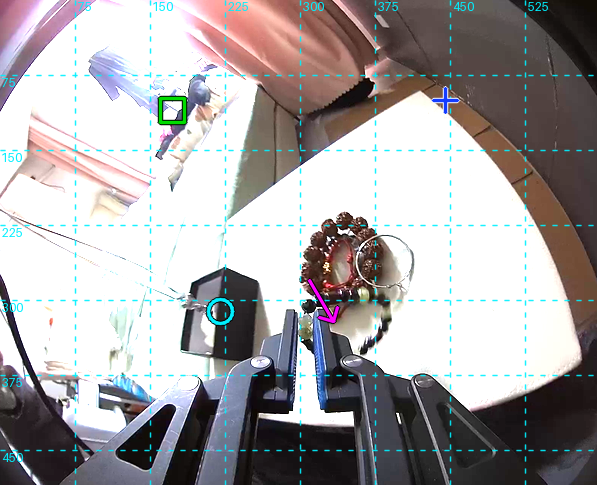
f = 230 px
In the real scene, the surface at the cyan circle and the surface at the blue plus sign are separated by 112 centimetres, point to point.
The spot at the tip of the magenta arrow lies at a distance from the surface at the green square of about 265 centimetres.
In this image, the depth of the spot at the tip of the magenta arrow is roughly 21 centimetres.
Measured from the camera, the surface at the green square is 192 centimetres away.
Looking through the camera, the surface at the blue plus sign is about 72 centimetres away.
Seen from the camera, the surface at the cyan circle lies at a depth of 25 centimetres.
